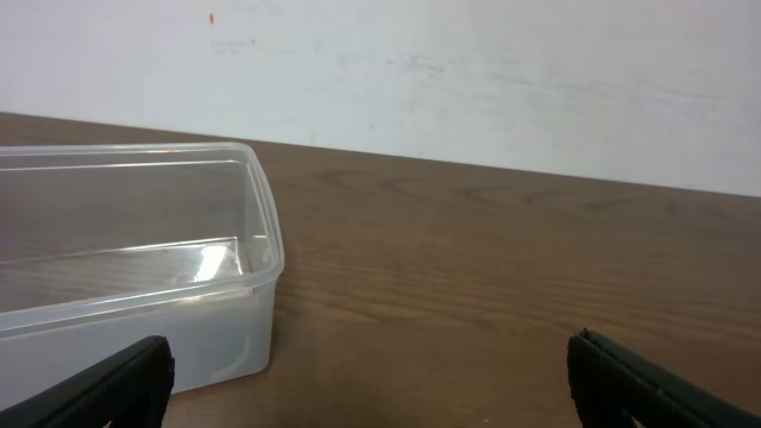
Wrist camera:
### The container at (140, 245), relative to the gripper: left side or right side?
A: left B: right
A

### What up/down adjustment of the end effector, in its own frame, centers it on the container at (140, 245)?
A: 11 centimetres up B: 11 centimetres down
B

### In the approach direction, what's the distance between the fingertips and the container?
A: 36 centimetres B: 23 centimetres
B

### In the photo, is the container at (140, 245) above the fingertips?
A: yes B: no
A

